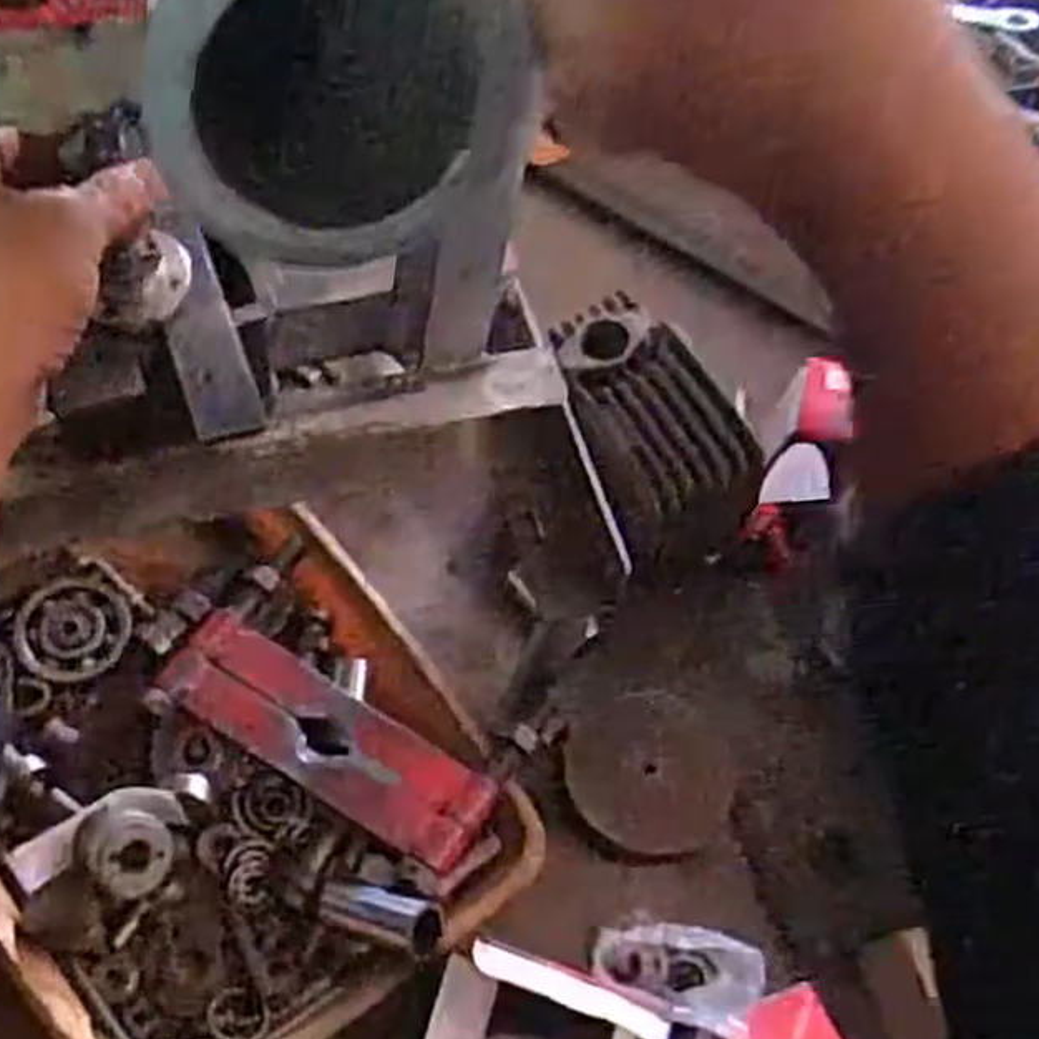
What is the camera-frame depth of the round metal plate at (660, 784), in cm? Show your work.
Edge pixels: (561, 774), (739, 774)
Actual span across the view: about 10.5 cm
Span in the image = 739 - 561 = 178 px
Focal length: about 1220 px
Depth = focal length * actual span / span in the image = 1220 * 10.5 / 178 = 72.0 cm
